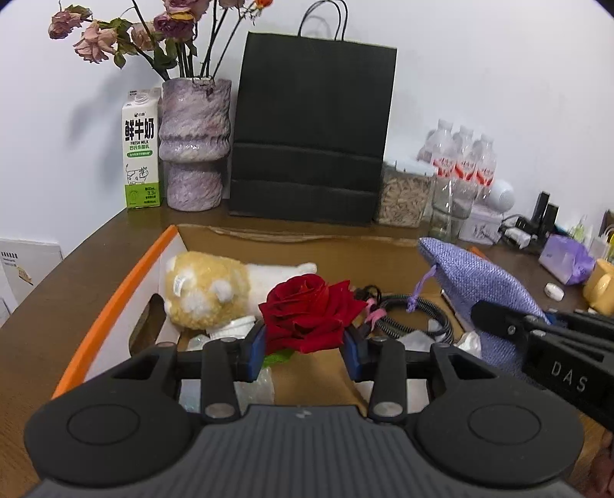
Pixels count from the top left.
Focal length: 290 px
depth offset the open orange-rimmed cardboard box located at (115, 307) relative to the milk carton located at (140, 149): -29.3 cm
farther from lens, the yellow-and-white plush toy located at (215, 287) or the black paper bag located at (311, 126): the black paper bag
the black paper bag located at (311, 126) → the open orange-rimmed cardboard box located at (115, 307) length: 40.1 cm
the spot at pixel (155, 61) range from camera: 34.6 cm
